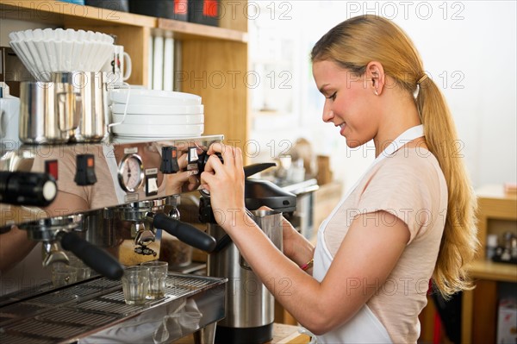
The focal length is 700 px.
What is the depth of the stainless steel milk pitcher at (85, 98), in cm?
113.1
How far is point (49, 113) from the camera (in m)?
1.061
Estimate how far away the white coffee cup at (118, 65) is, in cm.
156.2
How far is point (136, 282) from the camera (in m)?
1.279
